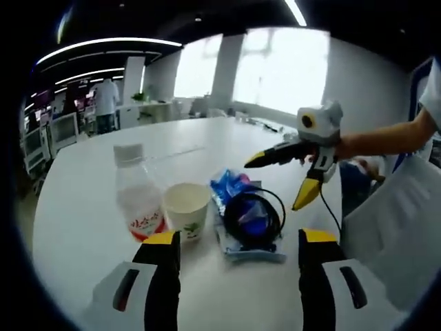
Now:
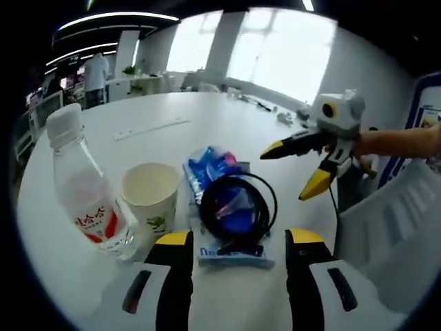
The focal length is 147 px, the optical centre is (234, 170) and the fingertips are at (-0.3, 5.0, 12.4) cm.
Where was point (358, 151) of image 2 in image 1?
[342, 155]
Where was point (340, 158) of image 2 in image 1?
[325, 165]
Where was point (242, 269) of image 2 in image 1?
[259, 263]
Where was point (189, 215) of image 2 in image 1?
[214, 224]
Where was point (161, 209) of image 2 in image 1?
[198, 215]
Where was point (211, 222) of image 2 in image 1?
[232, 228]
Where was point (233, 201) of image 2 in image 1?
[250, 211]
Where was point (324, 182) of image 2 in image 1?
[313, 190]
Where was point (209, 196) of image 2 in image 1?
[230, 209]
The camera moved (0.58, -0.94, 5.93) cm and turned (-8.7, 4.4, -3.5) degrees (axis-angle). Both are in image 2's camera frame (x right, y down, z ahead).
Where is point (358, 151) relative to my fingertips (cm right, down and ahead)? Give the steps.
Match in image 1: (342, 155)
Lens distortion: too large to triangulate
Estimated depth: about 17.9 cm
Right of the camera: about 20.8 cm
Down from the camera: about -3.1 cm
From the fingertips = (right, down, depth) - fingertips = (20.8, -3.1, 17.9) - (-0.3, 5.0, 12.4) = (21.1, -8.1, 5.5) cm
Between the fingers? no
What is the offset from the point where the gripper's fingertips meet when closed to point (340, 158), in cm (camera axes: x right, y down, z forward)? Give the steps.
Match in image 1: (325, 165)
Lens distortion: too large to triangulate
Estimated depth: about 15.8 cm
Right of the camera: about 14.0 cm
Down from the camera: about -1.6 cm
From the fingertips = (right, down, depth) - fingertips = (14.0, -1.6, 15.8) - (-0.3, 5.0, 12.4) = (14.3, -6.6, 3.4) cm
Between the fingers? no
